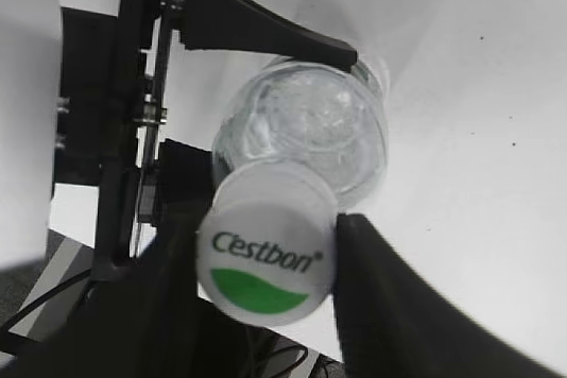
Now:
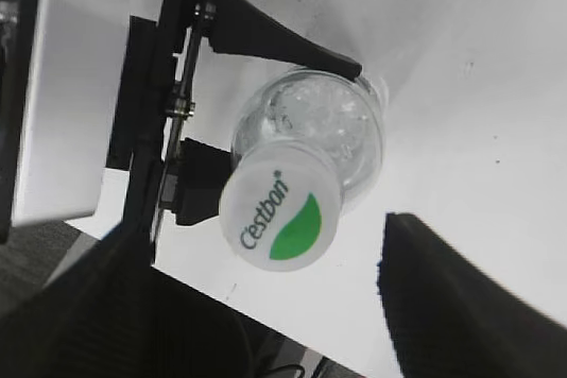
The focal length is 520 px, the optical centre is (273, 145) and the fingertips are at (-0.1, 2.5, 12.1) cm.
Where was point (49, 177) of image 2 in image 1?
out of view
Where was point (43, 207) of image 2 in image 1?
out of view
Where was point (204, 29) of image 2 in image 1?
[174, 20]
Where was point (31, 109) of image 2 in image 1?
out of view
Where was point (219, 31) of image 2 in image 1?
[190, 23]
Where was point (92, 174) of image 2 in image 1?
[36, 218]
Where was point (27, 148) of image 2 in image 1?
out of view
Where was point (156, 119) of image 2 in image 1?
[123, 129]
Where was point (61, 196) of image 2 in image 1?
[0, 246]
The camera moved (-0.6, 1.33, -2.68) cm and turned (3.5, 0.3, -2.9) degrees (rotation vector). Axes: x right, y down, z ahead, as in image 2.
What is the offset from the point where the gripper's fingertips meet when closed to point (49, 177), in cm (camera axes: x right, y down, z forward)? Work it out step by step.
Same point in image 1: out of view, so can't triangulate
Estimated depth ≈ 14.3 cm
Right of the camera = (x − centre x) × depth / focal length = (49 − 273) × 14.3 / 520 = -6.2 cm
Down from the camera = (y − centre y) × depth / focal length = (177 − 145) × 14.3 / 520 = 0.9 cm
Offset = (right, down, depth) − fingertips = (-6.2, 0.9, 14.3) − (-0.1, 2.5, 12.1) = (-6.1, -1.6, 2.2) cm
Would the fingertips close on that exact spot? no
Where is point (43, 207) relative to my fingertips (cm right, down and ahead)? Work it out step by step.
Same point in image 1: out of view, so can't triangulate
Estimated depth ≈ 14.5 cm
Right of the camera = (x − centre x) × depth / focal length = (43 − 273) × 14.5 / 520 = -6.4 cm
Down from the camera = (y − centre y) × depth / focal length = (207 − 145) × 14.5 / 520 = 1.7 cm
Offset = (right, down, depth) − fingertips = (-6.4, 1.7, 14.5) − (-0.1, 2.5, 12.1) = (-6.3, -0.8, 2.4) cm
Would the fingertips close on that exact spot? no
